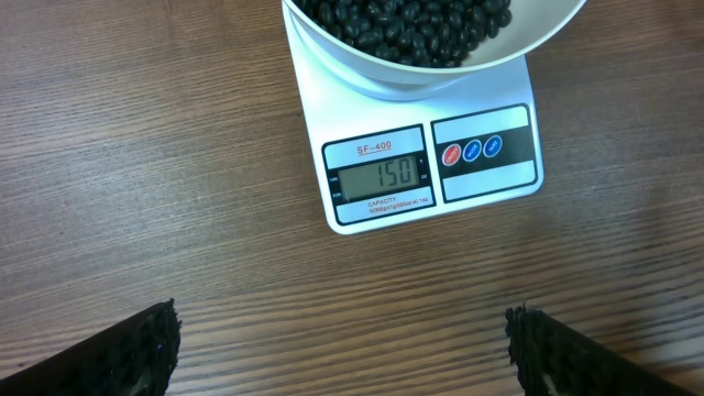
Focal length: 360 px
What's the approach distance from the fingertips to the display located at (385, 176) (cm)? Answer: 14.8 cm.
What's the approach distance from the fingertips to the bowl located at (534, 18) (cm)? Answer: 13.8 cm.
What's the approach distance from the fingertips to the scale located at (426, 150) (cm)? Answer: 15.5 cm.
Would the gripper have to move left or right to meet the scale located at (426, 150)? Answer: Right.
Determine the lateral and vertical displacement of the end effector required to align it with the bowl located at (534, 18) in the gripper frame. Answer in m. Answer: 0.095 m to the right and 0.076 m up.
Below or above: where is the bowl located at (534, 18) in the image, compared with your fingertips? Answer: Above.
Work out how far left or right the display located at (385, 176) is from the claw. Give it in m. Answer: 0.022 m to the right.
